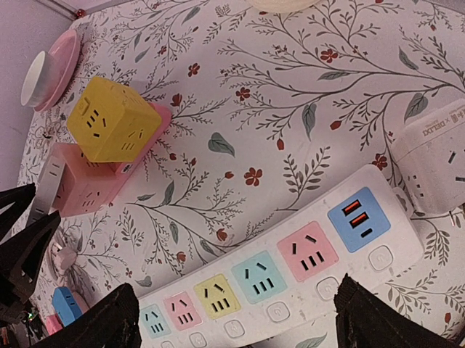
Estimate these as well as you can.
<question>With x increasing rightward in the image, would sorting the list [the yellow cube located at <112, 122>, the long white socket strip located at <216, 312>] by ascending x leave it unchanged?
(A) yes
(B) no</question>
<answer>(A)</answer>
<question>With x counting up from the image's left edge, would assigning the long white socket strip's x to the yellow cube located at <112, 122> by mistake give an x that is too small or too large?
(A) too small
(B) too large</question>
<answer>(B)</answer>
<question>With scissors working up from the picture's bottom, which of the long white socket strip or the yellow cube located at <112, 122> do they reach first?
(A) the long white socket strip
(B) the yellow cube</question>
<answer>(A)</answer>
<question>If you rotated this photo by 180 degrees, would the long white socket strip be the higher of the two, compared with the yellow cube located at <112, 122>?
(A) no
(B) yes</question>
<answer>(B)</answer>
